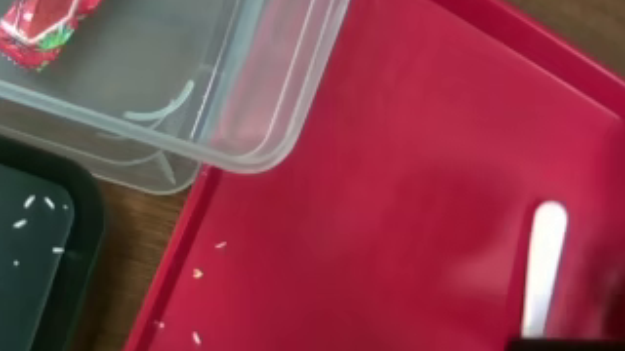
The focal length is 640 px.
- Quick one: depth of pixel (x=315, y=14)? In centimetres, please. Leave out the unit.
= 24.2
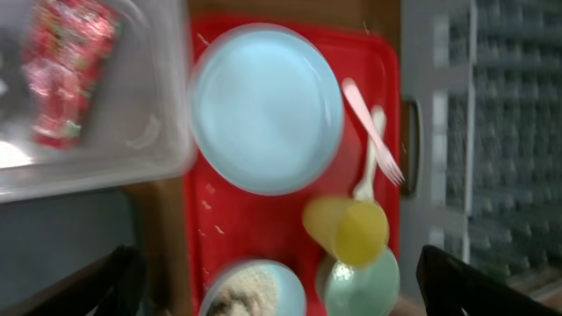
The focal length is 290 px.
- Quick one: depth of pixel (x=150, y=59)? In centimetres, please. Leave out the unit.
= 28.2
